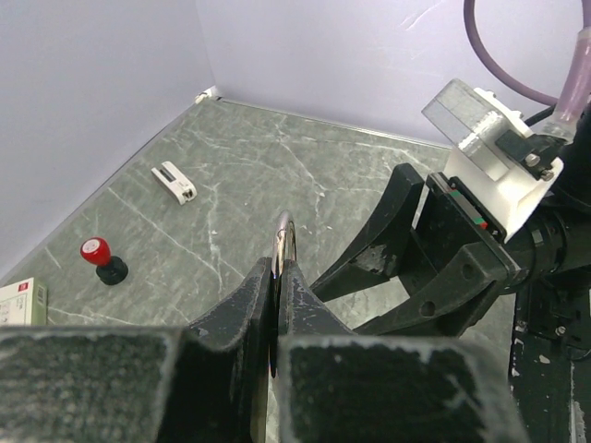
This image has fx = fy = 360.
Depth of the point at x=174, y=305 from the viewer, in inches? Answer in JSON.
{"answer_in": 20.2}
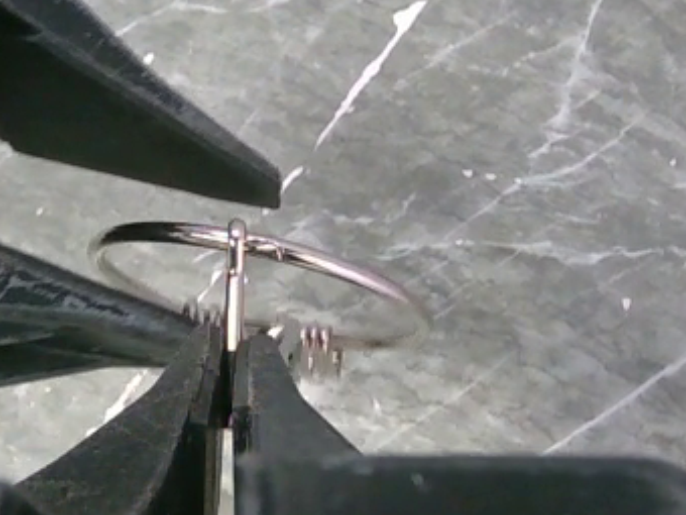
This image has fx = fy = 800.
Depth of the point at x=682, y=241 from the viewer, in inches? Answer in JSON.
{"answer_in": 15.1}
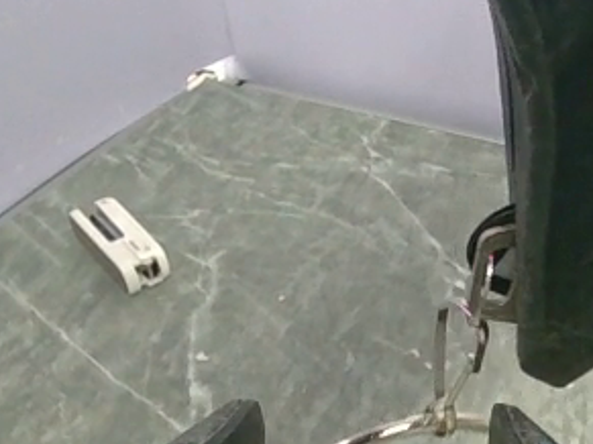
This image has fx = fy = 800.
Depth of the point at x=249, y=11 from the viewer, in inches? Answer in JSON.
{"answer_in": 35.7}
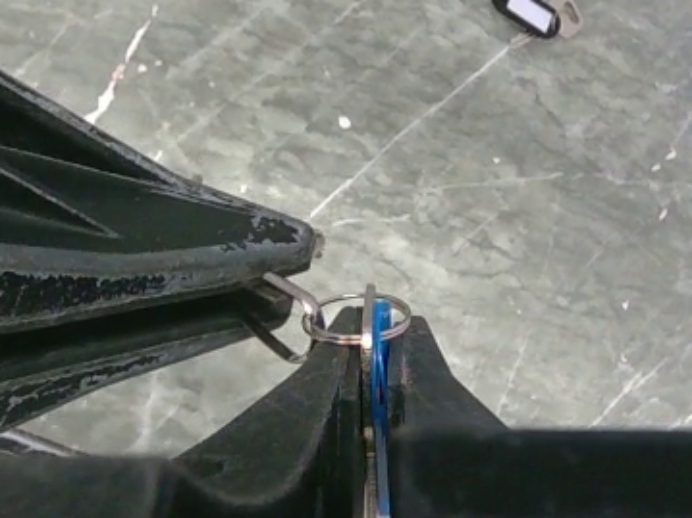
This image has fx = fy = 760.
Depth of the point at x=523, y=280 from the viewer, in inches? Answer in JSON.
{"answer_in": 18.5}
